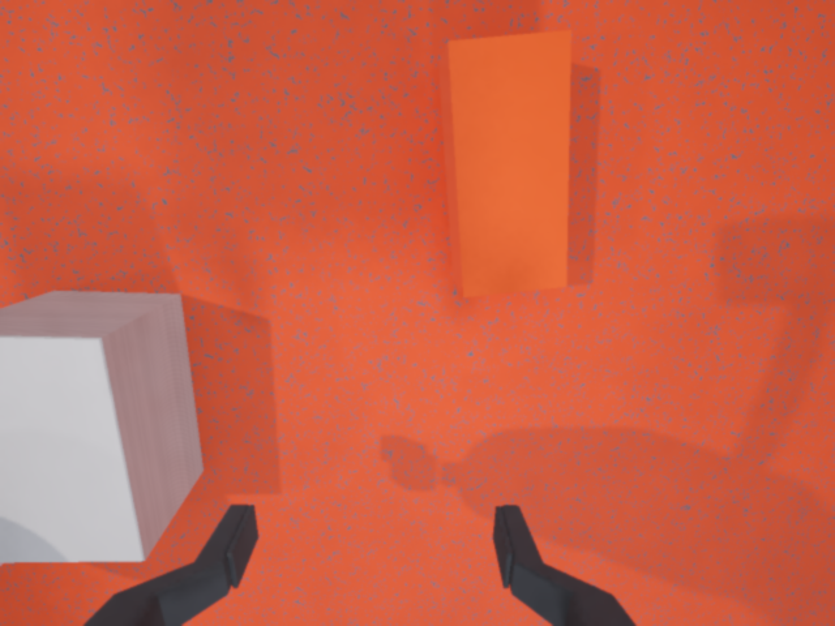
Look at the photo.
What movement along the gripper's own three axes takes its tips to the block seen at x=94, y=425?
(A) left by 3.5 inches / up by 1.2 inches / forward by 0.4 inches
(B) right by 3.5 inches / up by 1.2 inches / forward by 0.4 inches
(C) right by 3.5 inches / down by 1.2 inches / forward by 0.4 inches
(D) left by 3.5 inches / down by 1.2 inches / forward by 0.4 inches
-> A
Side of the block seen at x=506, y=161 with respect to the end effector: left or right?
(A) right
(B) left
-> A
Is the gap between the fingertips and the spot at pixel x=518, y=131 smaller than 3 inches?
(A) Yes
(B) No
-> B
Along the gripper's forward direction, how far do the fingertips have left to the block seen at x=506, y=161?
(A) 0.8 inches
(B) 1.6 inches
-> B
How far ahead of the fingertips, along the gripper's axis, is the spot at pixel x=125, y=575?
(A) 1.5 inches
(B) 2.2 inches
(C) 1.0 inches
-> B
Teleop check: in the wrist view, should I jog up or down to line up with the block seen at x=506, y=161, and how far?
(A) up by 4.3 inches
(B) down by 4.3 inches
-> A
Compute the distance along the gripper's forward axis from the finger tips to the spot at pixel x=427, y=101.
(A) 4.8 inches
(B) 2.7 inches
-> B
